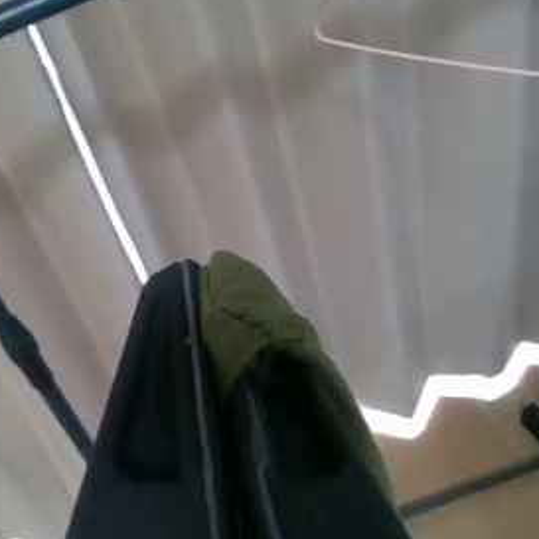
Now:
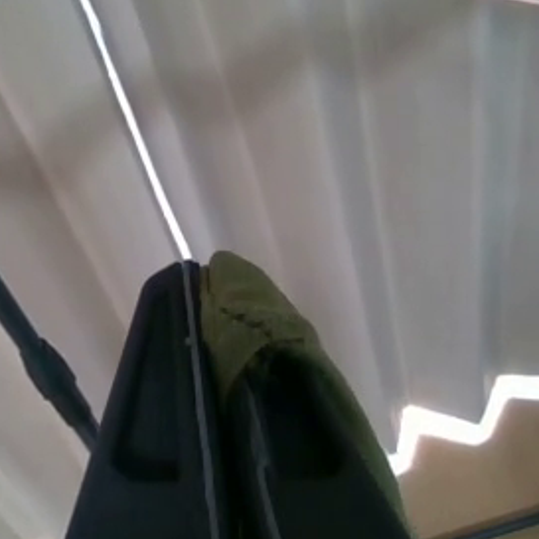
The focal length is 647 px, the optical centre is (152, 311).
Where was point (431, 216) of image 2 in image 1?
[344, 226]
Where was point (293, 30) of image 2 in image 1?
[213, 74]
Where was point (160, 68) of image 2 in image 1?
[107, 105]
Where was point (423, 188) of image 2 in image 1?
[335, 202]
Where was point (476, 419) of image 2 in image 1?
[409, 415]
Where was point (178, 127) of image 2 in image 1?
[125, 153]
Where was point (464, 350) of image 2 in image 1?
[388, 345]
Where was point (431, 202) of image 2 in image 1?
[343, 214]
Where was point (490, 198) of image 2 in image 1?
[393, 210]
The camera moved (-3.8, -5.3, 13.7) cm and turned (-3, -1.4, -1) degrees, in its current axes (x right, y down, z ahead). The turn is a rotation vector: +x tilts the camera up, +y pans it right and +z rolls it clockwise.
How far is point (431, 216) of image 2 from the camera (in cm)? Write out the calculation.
Same point in image 1: (344, 226)
Lens distortion: small
With the camera's turn undone = (344, 226) rotated by (3, 1.4, 1) degrees = (365, 194)
Parallax in x = 365 - 431 = -66 px
Pixels from centre = 365 - 152 = 213 px
Depth = (focal length · move right - pixels from centre · move ahead) / parallax = (647 · (-3.8) - 213 · 13.7) / (-66) = (-2458.6 - 2918.1) / (-66) = -5376.7 / (-66) = 81.5 cm
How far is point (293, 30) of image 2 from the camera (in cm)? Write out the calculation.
Same point in image 1: (213, 74)
Lens distortion: small
With the camera's turn undone = (213, 74) rotated by (3, 1.4, 1) degrees = (235, 35)
Parallax in x = 235 - 293 = -58 px
Pixels from centre = 235 - 152 = 83 px
Depth = (focal length · move right - pixels from centre · move ahead) / parallax = (647 · (-3.8) - 83 · 13.7) / (-58) = (-2458.6 - 1137.1) / (-58) = -3595.7 / (-58) = 62.0 cm
